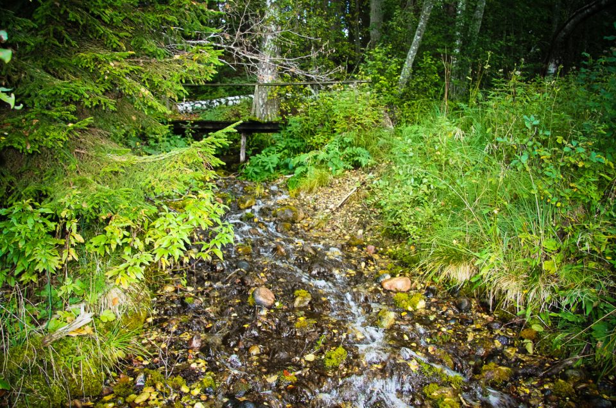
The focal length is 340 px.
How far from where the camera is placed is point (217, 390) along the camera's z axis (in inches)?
129

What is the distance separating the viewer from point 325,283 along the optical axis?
16.5 feet

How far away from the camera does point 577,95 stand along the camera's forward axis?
5246 millimetres

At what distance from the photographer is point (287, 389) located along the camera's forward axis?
334cm

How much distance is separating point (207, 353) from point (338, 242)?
304cm

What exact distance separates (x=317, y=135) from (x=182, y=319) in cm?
537

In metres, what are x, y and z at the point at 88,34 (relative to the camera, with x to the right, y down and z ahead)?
(-2.41, -1.86, 3.77)

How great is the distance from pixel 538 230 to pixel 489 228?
21.1 inches

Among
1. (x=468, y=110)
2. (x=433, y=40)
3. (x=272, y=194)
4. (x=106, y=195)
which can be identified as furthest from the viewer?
(x=433, y=40)

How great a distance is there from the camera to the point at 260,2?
10102 mm

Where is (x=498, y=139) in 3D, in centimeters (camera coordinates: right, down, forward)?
(238, -80, 428)

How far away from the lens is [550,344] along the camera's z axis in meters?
3.71

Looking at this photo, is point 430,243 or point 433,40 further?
point 433,40

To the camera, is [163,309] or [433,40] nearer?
[163,309]

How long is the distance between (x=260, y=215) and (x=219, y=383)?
151 inches

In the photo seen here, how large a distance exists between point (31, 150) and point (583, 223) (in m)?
5.69

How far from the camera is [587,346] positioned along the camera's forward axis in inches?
138

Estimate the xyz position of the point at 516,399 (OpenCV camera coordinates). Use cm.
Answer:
(200, 188, 329)

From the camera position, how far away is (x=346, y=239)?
6.14m

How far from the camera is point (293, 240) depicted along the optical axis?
607cm

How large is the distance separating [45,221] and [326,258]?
3.73 metres

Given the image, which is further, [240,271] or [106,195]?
[240,271]

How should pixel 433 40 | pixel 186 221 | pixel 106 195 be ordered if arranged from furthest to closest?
pixel 433 40 → pixel 186 221 → pixel 106 195
